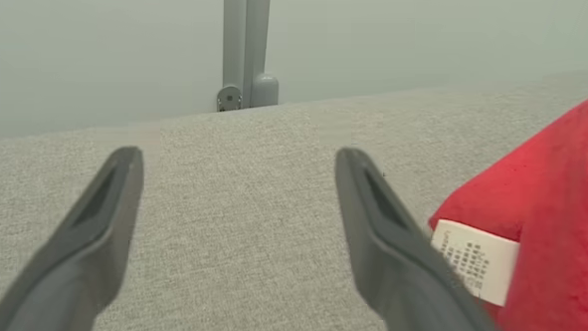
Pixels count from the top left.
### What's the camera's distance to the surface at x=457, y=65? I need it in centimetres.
82.4

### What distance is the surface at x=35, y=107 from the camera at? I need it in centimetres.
58.1

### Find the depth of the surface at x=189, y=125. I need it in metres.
0.353

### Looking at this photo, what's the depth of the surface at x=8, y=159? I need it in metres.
0.294

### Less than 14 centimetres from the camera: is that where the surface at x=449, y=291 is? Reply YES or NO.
YES

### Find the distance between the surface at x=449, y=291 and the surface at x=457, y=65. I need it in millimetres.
806

